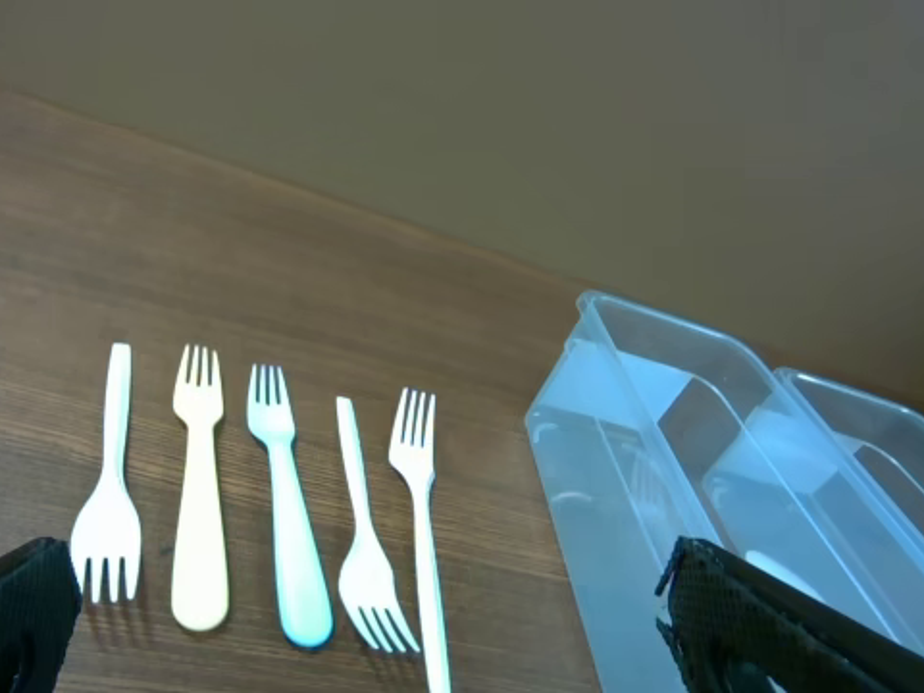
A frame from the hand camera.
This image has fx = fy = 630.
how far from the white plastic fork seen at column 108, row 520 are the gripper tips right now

about 20.1 cm

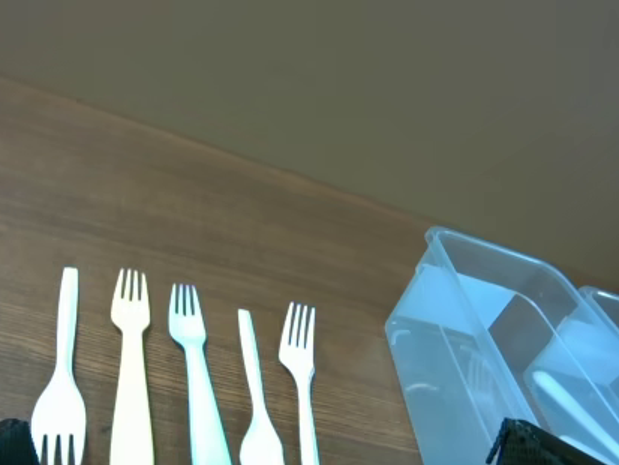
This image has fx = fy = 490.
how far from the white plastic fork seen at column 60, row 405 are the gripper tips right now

about 20.1 cm

